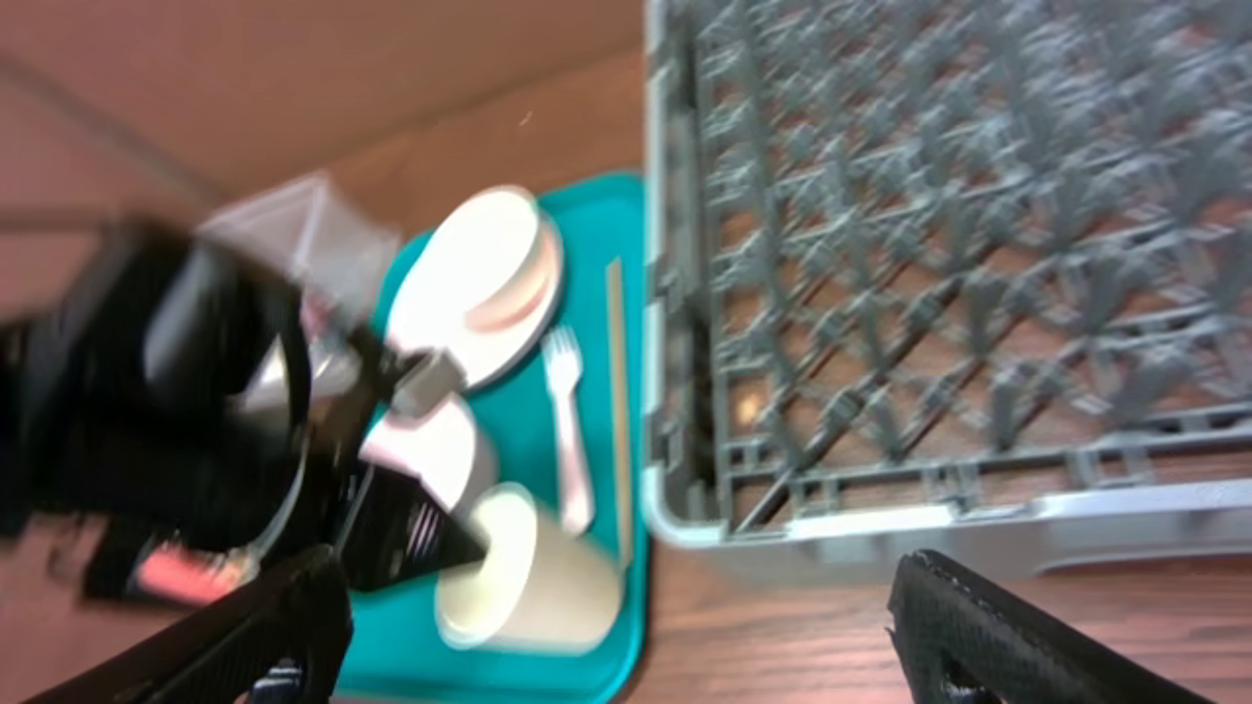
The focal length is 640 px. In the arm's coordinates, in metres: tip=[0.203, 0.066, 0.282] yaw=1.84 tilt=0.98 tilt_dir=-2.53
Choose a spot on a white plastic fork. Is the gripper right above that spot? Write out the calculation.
White plastic fork: at (562, 358)
Where the gripper would land: (868, 647)
Gap right in the image: about -0.195 m
Gap up in the image: about 0.205 m
Image right, in the arm's axes = (cos(yaw), sin(yaw)) = (cos(1.84), sin(1.84)) = (-0.266, 0.964)
Image up, in the arm's axes = (-sin(yaw), cos(yaw)) = (-0.964, -0.266)
Move = gap right * image right + gap up * image up = -0.195 * (-0.266, 0.964) + 0.205 * (-0.964, -0.266) = (-0.146, -0.243) m
Target = tip + move = (0.203, 0.066) + (-0.146, -0.243) = (0.057, -0.177) m
Distance to move = sqrt((-0.146)^2 + (-0.243)^2) = 0.283 m
Lined up (within 0.02 m)? 0.283 >= 0.02, so no
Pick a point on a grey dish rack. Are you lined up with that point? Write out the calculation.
Grey dish rack: at (949, 313)
Where the gripper would land: (868, 647)
Gap right in the image: about 0.074 m
Gap up in the image: about 0.180 m
Image right, in the arm's axes = (cos(yaw), sin(yaw)) = (cos(1.84), sin(1.84)) = (-0.266, 0.964)
Image up, in the arm's axes = (-sin(yaw), cos(yaw)) = (-0.964, -0.266)
Move = gap right * image right + gap up * image up = 0.074 * (-0.266, 0.964) + 0.180 * (-0.964, -0.266) = (-0.193, 0.023) m
Target = tip + move = (0.203, 0.066) + (-0.193, 0.023) = (0.010, 0.089) m
Distance to move = sqrt((-0.193)^2 + 0.023^2) = 0.194 m
Lined up (within 0.02 m)? 0.194 >= 0.02, so no
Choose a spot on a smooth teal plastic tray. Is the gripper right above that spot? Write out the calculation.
Smooth teal plastic tray: at (402, 665)
Where the gripper would land: (868, 647)
Gap right in the image: about -0.320 m
Gap up in the image: about -0.011 m
Image right, in the arm's axes = (cos(yaw), sin(yaw)) = (cos(1.84), sin(1.84)) = (-0.266, 0.964)
Image up, in the arm's axes = (-sin(yaw), cos(yaw)) = (-0.964, -0.266)
Move = gap right * image right + gap up * image up = -0.320 * (-0.266, 0.964) + (-0.011) * (-0.964, -0.266) = (0.096, -0.306) m
Target = tip + move = (0.203, 0.066) + (0.096, -0.306) = (0.299, -0.240) m
Distance to move = sqrt(0.096^2 + (-0.306)^2) = 0.321 m
Lined up (within 0.02 m)? 0.321 >= 0.02, so no
